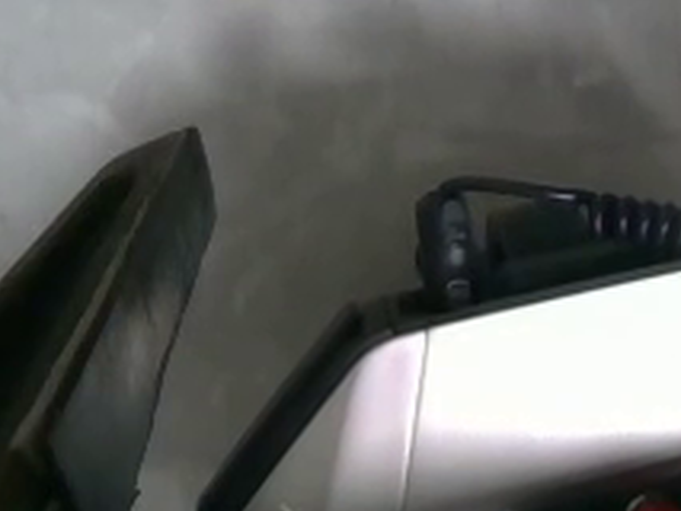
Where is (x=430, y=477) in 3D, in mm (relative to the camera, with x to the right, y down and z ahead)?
(40, 97, 460)

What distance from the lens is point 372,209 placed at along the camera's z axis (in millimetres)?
657

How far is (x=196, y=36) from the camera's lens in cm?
62.6

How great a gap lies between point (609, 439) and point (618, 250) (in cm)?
8.6

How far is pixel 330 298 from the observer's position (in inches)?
26.23

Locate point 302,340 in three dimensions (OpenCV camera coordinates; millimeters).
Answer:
(-22, 53, 673)

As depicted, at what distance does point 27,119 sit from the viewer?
632mm

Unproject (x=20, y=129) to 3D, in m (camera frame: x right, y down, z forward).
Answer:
(-0.180, -0.073, 0.633)

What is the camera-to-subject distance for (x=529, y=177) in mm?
655

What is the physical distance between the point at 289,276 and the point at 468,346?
0.240 meters

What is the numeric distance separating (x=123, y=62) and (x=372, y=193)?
0.537 ft

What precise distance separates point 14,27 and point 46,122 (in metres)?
0.056

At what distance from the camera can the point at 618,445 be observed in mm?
459

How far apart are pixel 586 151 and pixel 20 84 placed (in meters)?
0.339

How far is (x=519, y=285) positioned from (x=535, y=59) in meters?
0.232

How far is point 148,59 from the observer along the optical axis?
0.628m

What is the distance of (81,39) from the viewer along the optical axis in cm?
62.2

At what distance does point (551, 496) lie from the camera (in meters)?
0.466
